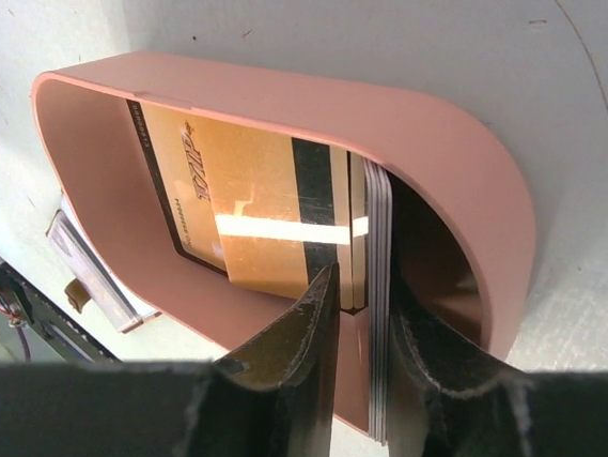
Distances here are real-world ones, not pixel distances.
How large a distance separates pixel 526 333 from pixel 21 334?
769mm

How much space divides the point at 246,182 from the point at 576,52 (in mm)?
108

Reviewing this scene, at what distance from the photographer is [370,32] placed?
0.13 metres

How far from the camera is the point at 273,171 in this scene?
0.501ft

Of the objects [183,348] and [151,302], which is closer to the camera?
[151,302]

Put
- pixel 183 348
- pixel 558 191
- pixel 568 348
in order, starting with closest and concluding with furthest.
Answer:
pixel 558 191
pixel 568 348
pixel 183 348

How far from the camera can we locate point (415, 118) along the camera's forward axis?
0.350 ft

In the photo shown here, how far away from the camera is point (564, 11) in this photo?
9.1 cm

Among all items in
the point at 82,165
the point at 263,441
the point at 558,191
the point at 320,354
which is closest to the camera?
the point at 263,441

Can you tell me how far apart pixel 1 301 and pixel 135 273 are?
56.1 centimetres

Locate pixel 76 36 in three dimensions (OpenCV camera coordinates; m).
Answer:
(-0.106, -0.090, 0.231)

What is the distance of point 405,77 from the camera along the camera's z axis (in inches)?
4.93

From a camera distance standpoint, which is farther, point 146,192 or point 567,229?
point 146,192

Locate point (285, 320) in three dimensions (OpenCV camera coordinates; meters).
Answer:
(-0.003, 0.019, 0.099)

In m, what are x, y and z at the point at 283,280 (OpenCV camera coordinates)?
(-0.007, 0.020, 0.183)

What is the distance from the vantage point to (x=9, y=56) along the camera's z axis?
0.957ft

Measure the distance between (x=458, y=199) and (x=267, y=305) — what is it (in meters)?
0.12

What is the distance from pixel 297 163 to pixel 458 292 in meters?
0.06

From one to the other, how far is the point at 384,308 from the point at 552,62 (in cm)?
6.9

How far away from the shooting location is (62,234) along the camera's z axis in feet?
1.18

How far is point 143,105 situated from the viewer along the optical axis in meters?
0.18

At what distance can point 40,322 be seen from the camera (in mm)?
633

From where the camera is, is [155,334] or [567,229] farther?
[155,334]
